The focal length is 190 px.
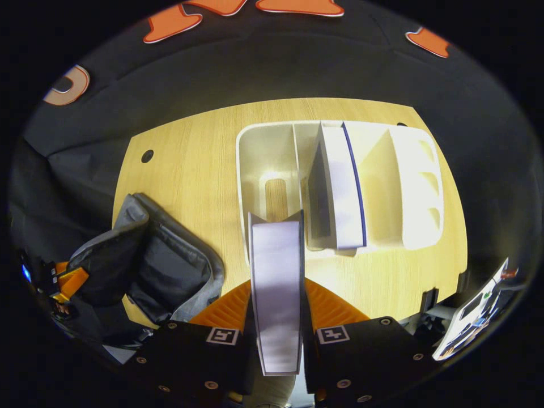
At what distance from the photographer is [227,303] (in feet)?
0.336

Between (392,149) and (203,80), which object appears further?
(203,80)

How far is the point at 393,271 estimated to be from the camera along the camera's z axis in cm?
31.7

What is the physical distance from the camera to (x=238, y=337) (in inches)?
2.43

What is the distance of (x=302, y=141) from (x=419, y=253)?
39.2 cm

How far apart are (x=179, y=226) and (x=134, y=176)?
11.98 inches

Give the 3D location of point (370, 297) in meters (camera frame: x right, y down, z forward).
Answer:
(0.218, 0.234, 0.310)

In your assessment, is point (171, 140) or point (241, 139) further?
point (171, 140)

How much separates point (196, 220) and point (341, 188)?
350 millimetres

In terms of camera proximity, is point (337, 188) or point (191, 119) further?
point (191, 119)

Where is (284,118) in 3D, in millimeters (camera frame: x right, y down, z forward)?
(33, -267, 448)

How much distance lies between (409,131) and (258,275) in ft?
1.055

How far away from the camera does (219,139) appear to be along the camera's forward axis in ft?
1.499

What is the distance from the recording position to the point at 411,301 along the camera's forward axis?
286mm

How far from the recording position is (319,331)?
0.208 feet

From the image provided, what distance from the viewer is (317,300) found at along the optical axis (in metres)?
0.102

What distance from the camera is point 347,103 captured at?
44.5cm
